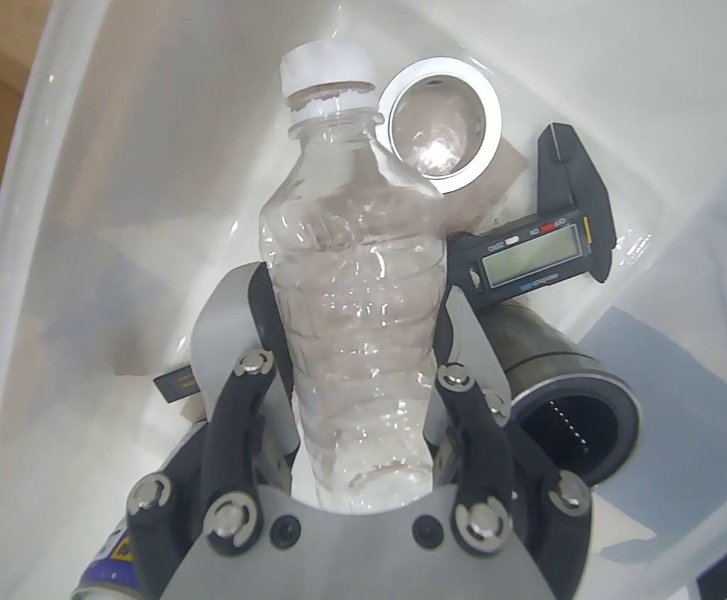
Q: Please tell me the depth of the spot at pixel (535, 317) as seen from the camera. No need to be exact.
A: 6 in
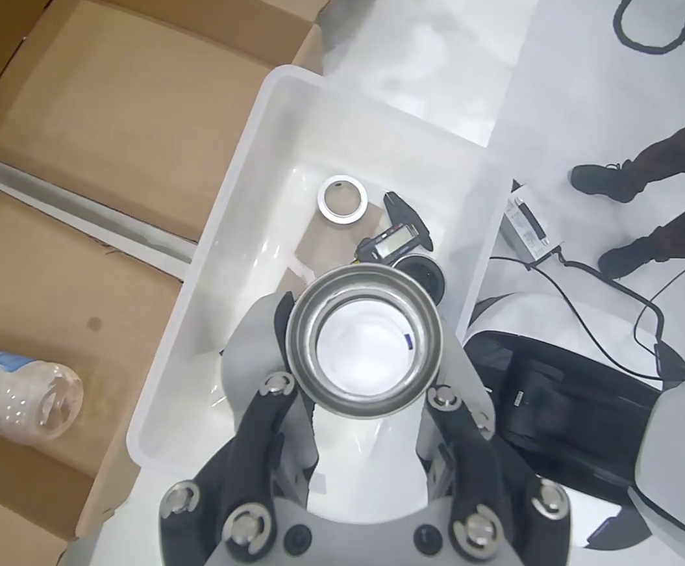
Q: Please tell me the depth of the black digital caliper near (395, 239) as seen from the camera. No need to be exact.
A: 12 in
